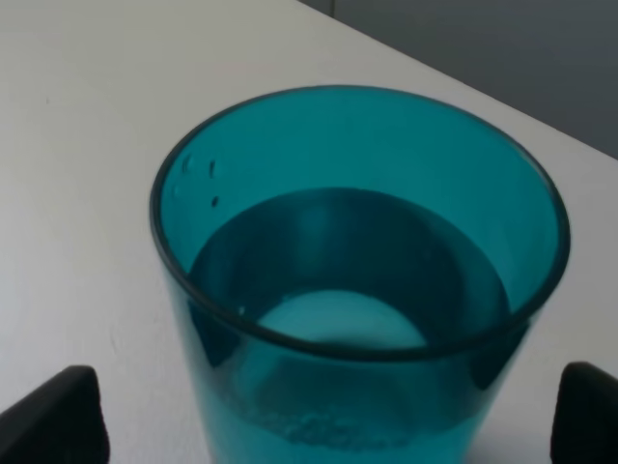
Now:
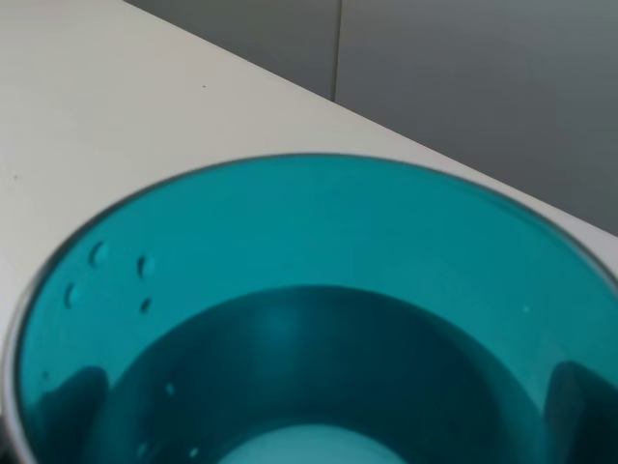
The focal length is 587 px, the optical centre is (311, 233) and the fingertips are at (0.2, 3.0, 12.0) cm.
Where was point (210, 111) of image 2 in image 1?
[218, 33]
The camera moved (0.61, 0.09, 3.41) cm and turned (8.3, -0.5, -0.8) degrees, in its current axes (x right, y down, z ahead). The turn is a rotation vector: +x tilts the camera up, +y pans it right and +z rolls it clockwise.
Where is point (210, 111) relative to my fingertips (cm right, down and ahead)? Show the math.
Same point in image 1: (218, 33)
Lens distortion: small
Corrected for the turn = (218, 33) rotated by (-8.3, 0.5, 0.8) degrees = (229, 123)
Shift in x = 229 - 210 = 19 px
Pixels from centre = 229 - 311 = -82 px
Depth = (focal length * move right - pixels from centre * move ahead) / shift = (587 * 0.61 - (-82) * 3.41) / 19 = (358.07 - (-279.62)) / 19 = 637.69 / 19 = 33.6 cm
Right of the camera = (x - centre x) * depth / focal length = (210 - 311) * 33.6 / 587 = -5.8 cm
Down from the camera = (y - centre y) * depth / focal length = (111 - 233) * 33.6 / 587 = -7.0 cm
Offset = (right, down, depth) - fingertips = (-5.8, -7.0, 33.6) - (0.2, 3.0, 12.0) = (-6.0, -10.0, 21.6) cm
Would closing now pinch that exact spot? no
